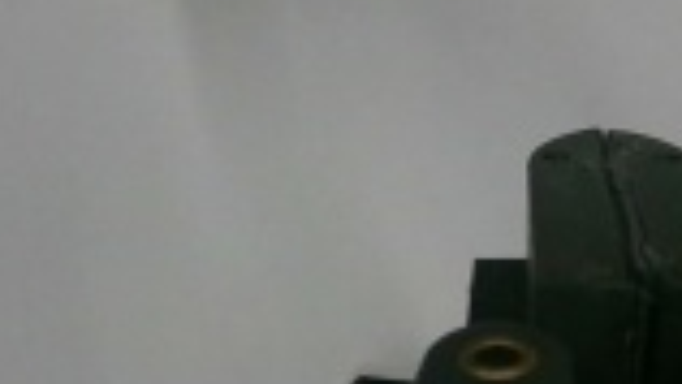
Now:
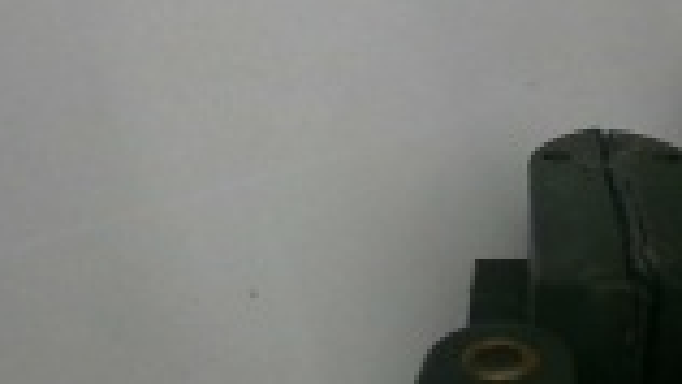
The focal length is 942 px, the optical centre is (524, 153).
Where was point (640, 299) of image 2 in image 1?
on the gripper
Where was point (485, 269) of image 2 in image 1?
on the gripper
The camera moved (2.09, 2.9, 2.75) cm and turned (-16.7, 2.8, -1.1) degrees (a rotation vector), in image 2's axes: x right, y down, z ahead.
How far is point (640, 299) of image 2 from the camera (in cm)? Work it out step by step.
In image 1: it moves with the camera, so can't triangulate
Estimated depth: about 7.5 cm
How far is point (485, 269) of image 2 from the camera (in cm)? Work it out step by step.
In image 1: it moves with the camera, so can't triangulate
Estimated depth: about 8.9 cm
